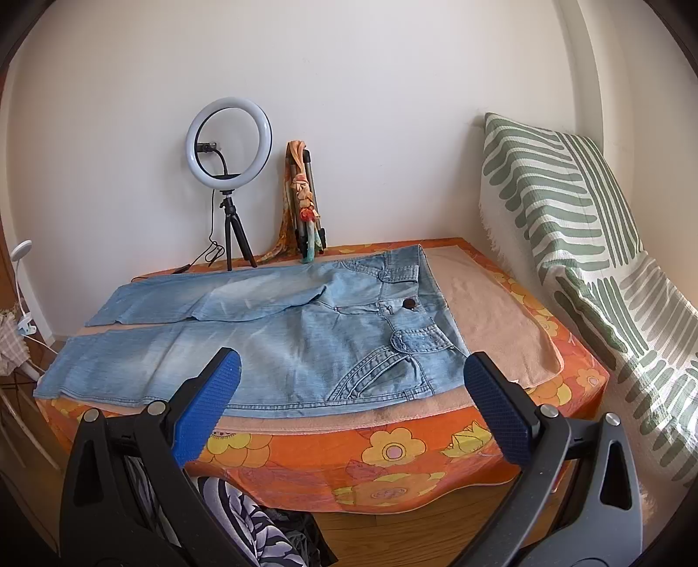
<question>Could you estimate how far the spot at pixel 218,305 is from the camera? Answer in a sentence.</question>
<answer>The image puts the spot at pixel 218,305 at a depth of 53.9 cm.</answer>
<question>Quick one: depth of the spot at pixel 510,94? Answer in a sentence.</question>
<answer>Seen from the camera, the spot at pixel 510,94 lies at a depth of 61.6 cm.</answer>
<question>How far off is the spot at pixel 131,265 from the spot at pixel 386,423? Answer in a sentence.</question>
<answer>From the spot at pixel 386,423 to the spot at pixel 131,265 it is 105.2 cm.</answer>
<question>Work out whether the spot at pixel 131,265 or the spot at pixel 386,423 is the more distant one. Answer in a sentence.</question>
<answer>Of the spot at pixel 131,265 and the spot at pixel 386,423, the more distant from the viewpoint is the spot at pixel 131,265.</answer>
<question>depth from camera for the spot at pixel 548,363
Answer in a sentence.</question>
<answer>The distance from the camera to the spot at pixel 548,363 is 31.4 cm.</answer>
